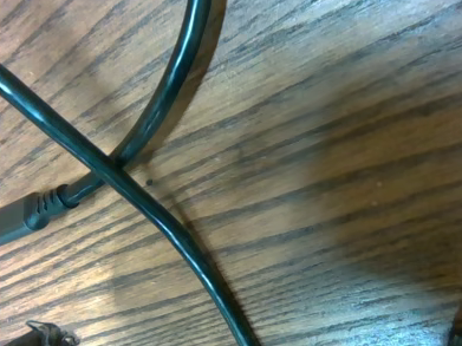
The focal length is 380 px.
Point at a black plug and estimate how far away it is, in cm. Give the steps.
Pixel: (20, 219)
Endpoints: (17, 199), (32, 232)
Size in pixels = sqrt((32 - 17)^2 + (232 - 199)^2) = 36 px
Actual size ≈ 1.1 cm
Distance = focal length * actual size / size in pixels = 380 * 1.1 / 36 = 11.6 cm
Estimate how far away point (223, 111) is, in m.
0.094
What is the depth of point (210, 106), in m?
0.094
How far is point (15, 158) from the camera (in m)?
0.115
